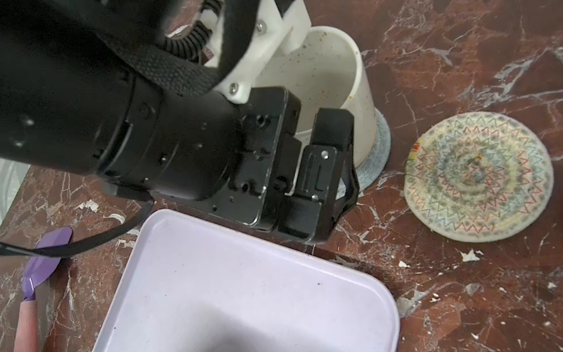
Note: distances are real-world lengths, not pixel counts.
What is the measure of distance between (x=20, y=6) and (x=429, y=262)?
10.71 inches

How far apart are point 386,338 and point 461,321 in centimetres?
5.7

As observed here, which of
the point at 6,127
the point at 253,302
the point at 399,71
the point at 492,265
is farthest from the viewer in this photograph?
the point at 399,71

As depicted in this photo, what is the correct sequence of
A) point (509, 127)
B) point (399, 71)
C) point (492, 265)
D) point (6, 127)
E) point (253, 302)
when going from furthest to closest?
1. point (399, 71)
2. point (253, 302)
3. point (509, 127)
4. point (492, 265)
5. point (6, 127)

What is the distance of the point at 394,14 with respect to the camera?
350 millimetres

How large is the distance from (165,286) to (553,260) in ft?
1.178

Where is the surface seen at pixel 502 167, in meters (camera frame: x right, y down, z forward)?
(0.177, -0.005, 0.242)

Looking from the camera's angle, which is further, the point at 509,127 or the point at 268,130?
the point at 509,127

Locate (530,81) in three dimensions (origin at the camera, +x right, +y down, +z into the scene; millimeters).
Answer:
(213, -75, 264)

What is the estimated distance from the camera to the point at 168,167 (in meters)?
0.132

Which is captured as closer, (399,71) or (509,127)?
(509,127)

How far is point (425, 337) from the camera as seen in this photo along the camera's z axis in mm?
226

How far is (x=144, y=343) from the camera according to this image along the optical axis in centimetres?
32.8

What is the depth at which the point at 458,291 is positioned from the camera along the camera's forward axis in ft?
0.750

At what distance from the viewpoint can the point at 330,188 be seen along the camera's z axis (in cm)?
14.9

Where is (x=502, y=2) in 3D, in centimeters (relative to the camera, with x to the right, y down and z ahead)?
(21.1, -15.4, 30.1)

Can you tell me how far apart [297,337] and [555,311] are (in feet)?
0.627

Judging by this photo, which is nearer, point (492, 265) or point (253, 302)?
point (492, 265)

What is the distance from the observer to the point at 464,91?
28.5cm

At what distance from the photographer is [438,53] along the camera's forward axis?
1.016ft

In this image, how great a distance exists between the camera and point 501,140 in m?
0.250

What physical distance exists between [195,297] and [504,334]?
10.89 inches

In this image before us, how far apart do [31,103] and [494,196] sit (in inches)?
11.16
